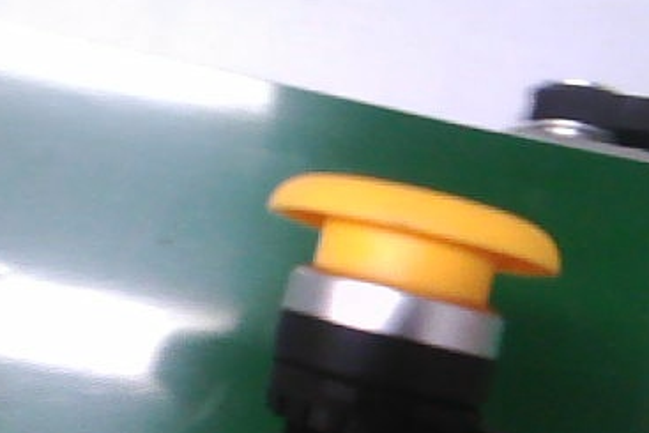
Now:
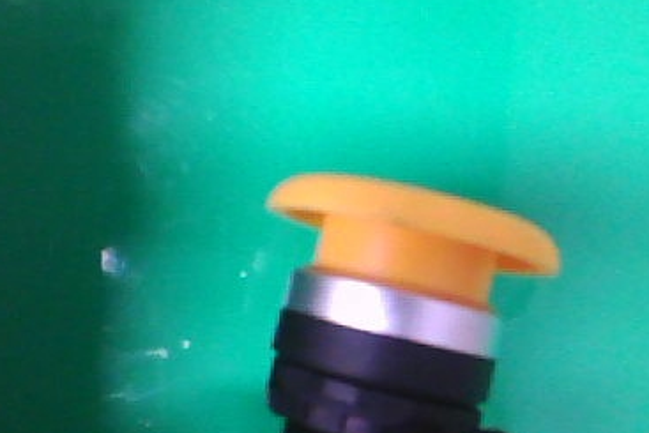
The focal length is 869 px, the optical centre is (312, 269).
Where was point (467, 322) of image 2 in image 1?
moved
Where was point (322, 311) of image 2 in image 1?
moved
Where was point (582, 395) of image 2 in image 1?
out of view
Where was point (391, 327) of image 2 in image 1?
moved
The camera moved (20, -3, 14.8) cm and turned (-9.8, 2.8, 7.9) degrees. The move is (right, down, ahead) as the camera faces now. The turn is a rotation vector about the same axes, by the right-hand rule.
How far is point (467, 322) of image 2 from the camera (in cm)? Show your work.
In image 1: it moved, so can't triangulate
Depth ≈ 10.2 cm
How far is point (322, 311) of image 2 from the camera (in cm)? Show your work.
In image 1: it moved, so can't triangulate
Depth ≈ 10.3 cm
